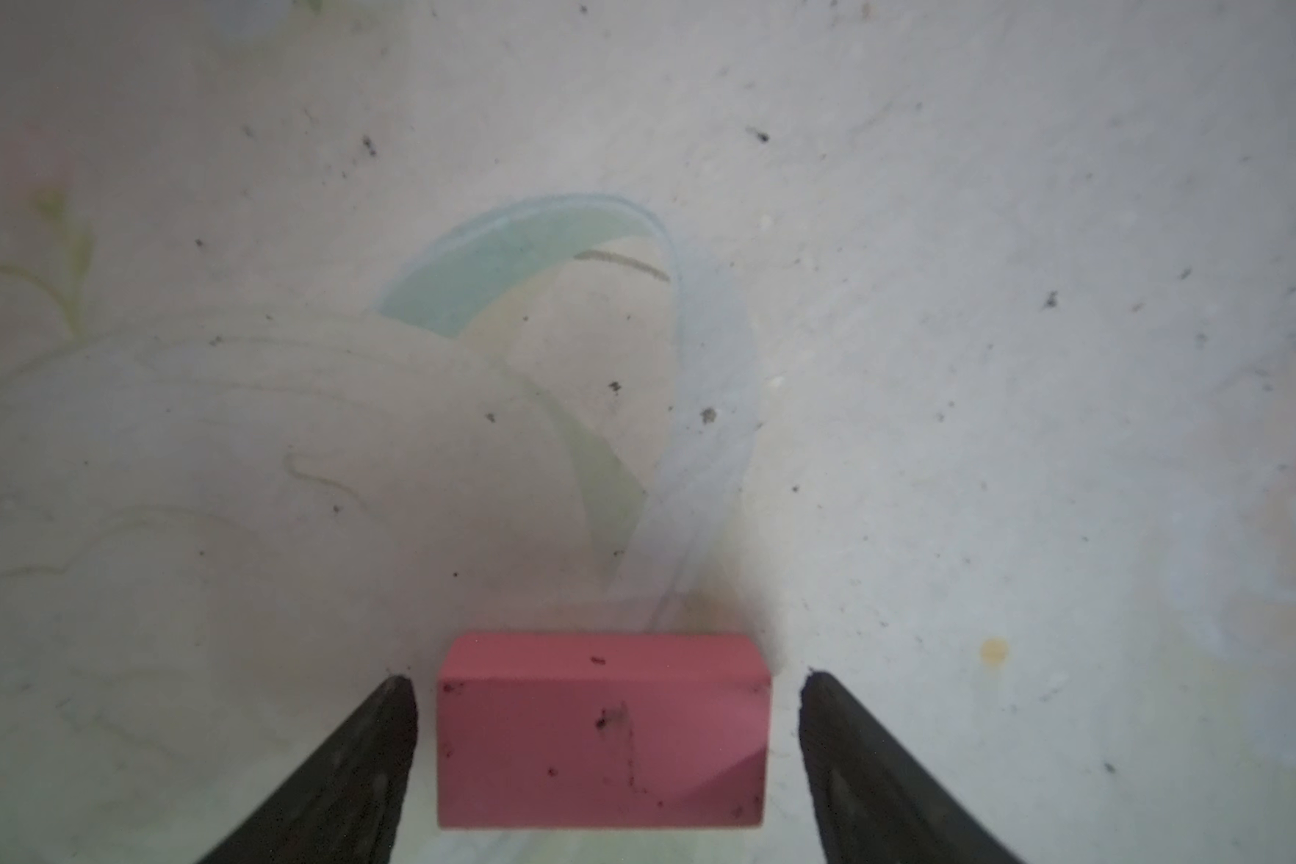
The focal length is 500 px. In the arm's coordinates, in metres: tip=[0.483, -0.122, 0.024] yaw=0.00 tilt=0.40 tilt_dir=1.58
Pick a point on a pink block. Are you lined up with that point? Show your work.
Pink block: at (604, 733)
Spot straight below the gripper: (607, 710)
Gap right in the image ~ -0.001 m
Gap up in the image ~ -0.002 m
Image right, in the arm's axes = (cos(yaw), sin(yaw)) = (cos(0.00), sin(0.00)) = (1.000, 0.000)
Image up, in the arm's axes = (-sin(yaw), cos(yaw)) = (0.000, 1.000)
Move = gap right * image right + gap up * image up = -0.001 * (1.000, 0.000) + (-0.002) * (0.000, 1.000) = (-0.001, -0.002) m
Target = tip + move = (0.483, -0.122) + (-0.001, -0.002) = (0.482, -0.124) m
Distance to move = sqrt((-0.001)**2 + (-0.002)**2) = 0.002 m
Lined up (within 0.02 m)? 0.002 < 0.02, so yes
